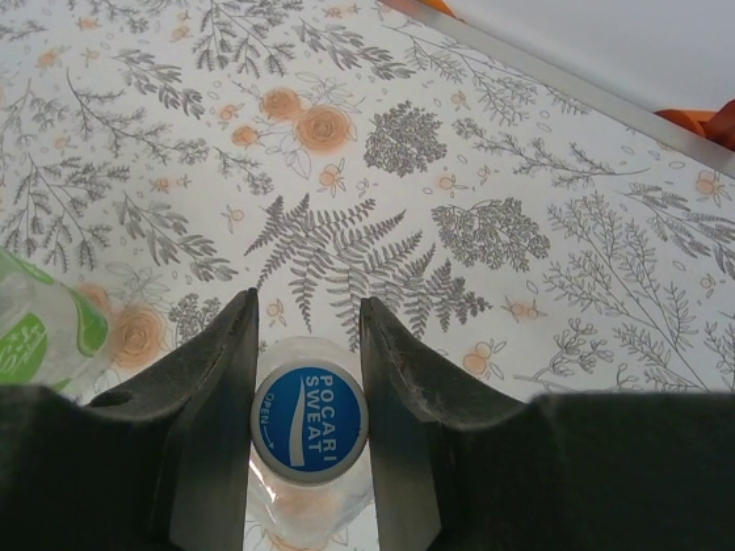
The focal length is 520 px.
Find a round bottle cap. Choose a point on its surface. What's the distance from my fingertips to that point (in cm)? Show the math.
Where the fingertips would meet: at (311, 307), depth ≈ 14.9 cm
Round bottle cap: at (307, 409), depth ≈ 12.0 cm
Ahead = object depth − fingertip depth = 12.0 − 14.9 = -2.9 cm
Right of the fingertips ≈ -0.1 cm
Down from the fingertips ≈ 2.0 cm
Straight-line distance = √(ahead² + right² + down²) = √((-2.9)² + (-0.1)² + 2.0²) = 3.5 cm
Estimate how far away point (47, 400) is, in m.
0.039
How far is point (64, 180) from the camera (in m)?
0.383
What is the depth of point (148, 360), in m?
0.321
